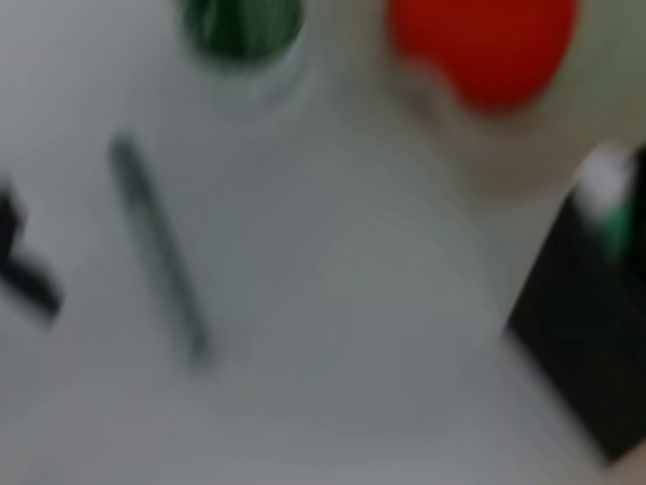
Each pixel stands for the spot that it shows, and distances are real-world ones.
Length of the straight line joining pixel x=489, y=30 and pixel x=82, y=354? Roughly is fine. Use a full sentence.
Between pixel x=489, y=30 and pixel x=82, y=354, the distance is 221 mm.
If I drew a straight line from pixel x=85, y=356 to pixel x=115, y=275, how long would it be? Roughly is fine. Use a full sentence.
The distance from pixel x=85, y=356 to pixel x=115, y=275 is 38 mm.
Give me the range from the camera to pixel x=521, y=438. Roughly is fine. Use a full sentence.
Relative to the camera, pixel x=521, y=438 sits at a depth of 325 mm.
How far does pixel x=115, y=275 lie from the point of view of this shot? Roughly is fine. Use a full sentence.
From the viewpoint of this photo, pixel x=115, y=275 is 362 mm away.
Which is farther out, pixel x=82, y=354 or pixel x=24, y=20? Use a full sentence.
Depth comparison of pixel x=82, y=354 and pixel x=24, y=20: the farther is pixel x=24, y=20.
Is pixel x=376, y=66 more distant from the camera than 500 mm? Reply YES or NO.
NO
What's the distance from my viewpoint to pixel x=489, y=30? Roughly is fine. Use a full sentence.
Pixel x=489, y=30 lies at roughly 351 mm from the camera.
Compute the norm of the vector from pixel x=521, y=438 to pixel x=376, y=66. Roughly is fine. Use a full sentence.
From pixel x=521, y=438 to pixel x=376, y=66 it is 189 mm.
